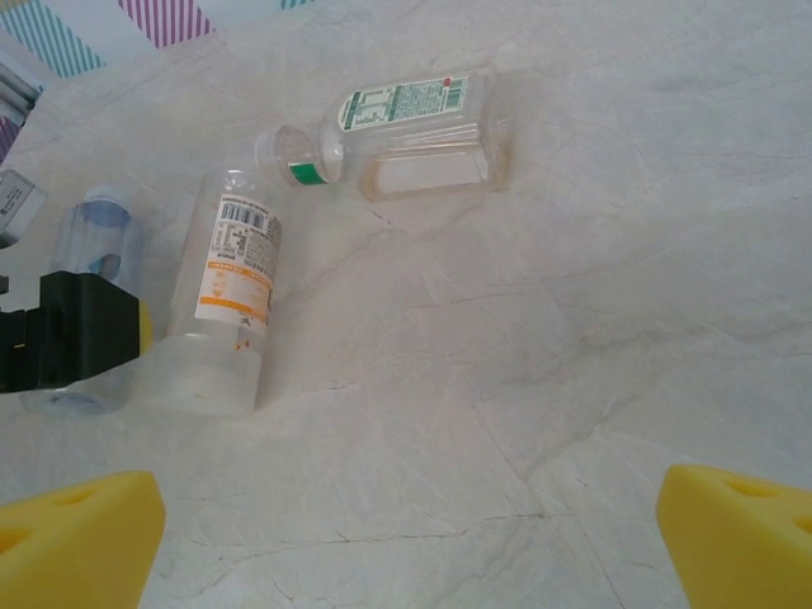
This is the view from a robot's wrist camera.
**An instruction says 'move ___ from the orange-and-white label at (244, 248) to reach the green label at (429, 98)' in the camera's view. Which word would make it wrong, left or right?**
left

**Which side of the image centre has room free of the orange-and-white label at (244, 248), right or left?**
right

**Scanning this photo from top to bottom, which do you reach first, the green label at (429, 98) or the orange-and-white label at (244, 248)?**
the green label

